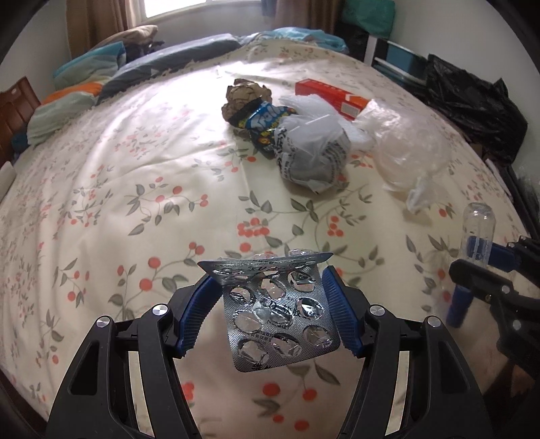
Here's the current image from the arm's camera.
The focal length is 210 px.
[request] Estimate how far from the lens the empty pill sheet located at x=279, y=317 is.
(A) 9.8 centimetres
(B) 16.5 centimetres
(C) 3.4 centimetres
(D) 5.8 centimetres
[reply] A
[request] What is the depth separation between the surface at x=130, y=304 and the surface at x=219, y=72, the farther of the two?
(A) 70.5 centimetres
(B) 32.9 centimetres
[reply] B
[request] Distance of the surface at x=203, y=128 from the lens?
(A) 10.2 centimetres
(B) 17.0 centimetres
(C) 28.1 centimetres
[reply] C
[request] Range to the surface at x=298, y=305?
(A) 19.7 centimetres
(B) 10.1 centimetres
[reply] B
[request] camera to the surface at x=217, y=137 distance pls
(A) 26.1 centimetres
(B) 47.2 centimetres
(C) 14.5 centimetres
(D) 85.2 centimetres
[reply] A
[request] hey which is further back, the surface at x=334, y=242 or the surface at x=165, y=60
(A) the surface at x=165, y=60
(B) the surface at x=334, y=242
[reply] A
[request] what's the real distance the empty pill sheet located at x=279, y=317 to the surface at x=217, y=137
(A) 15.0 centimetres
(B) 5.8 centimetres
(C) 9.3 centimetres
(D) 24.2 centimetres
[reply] D
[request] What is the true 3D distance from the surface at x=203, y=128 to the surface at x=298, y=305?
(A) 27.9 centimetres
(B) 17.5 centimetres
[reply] A
